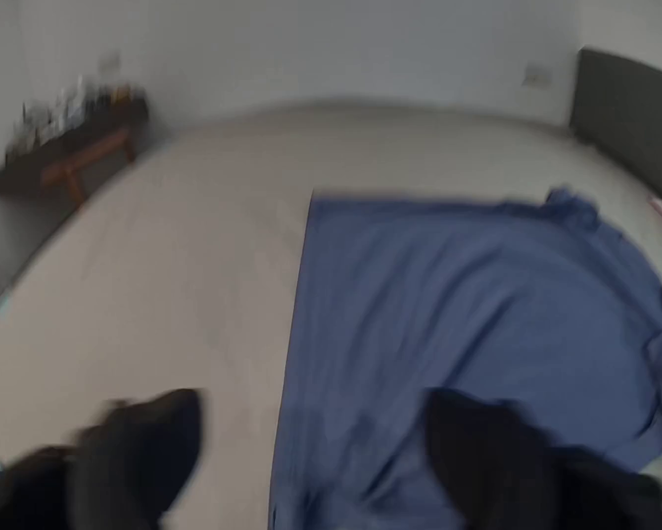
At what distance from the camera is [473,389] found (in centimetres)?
22.2

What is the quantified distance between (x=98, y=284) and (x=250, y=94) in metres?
1.179

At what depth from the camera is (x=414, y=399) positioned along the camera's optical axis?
8.74 inches

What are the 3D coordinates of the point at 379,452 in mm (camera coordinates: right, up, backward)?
(40, -148, -189)

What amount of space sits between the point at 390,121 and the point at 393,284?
673mm

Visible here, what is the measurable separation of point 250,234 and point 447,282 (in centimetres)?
28.0

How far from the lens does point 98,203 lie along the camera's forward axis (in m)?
0.541

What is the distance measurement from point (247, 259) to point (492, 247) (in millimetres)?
347

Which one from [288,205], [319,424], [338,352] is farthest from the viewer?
[288,205]

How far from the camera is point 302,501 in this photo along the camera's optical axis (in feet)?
0.536

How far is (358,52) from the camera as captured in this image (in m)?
1.002

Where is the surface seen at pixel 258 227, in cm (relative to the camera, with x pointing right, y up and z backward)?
(-11.0, 5.7, -41.3)

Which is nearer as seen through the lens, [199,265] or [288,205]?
[199,265]

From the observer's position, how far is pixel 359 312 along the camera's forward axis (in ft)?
0.973

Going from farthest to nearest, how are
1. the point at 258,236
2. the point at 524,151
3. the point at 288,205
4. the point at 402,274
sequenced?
the point at 524,151 → the point at 288,205 → the point at 258,236 → the point at 402,274

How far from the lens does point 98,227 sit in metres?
0.456

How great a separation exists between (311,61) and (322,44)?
93mm

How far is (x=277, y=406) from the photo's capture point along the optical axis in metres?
0.225

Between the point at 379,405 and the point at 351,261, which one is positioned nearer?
the point at 379,405

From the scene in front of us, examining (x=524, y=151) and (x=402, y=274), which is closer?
(x=402, y=274)

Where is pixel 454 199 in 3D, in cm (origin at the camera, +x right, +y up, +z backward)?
(21.8, 11.3, -45.5)

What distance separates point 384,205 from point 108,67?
1713 millimetres

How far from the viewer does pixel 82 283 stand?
338mm
